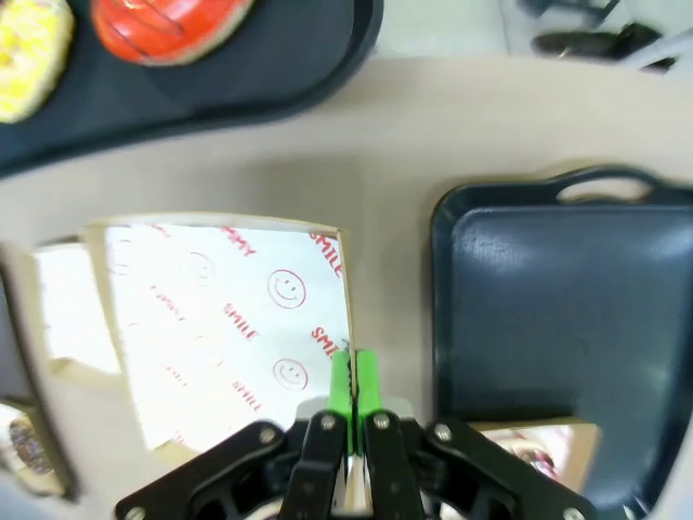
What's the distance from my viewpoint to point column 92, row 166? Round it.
About 30cm
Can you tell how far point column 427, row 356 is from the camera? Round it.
About 31cm
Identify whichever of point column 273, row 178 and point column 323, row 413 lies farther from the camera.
Point column 273, row 178
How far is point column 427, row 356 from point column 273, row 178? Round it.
About 19cm
